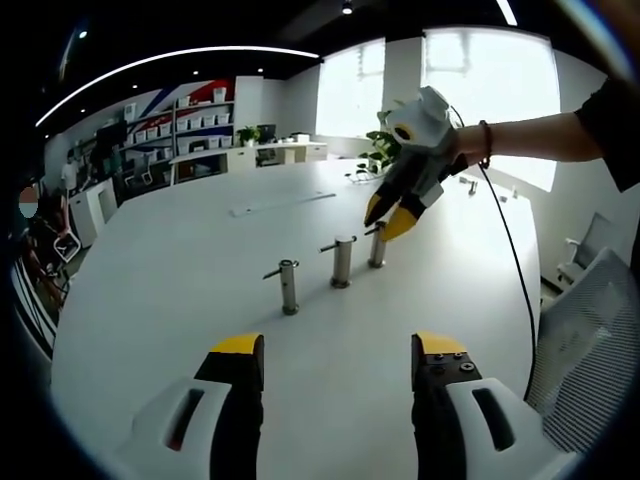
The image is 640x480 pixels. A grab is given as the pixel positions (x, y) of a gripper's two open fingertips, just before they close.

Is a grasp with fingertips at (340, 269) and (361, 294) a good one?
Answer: No

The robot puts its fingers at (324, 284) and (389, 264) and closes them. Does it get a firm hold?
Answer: No

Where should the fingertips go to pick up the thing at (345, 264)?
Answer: [[333, 251], [351, 271]]

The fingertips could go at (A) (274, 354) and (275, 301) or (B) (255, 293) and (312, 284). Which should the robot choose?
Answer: B

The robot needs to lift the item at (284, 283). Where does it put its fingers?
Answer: [[249, 287], [320, 290]]

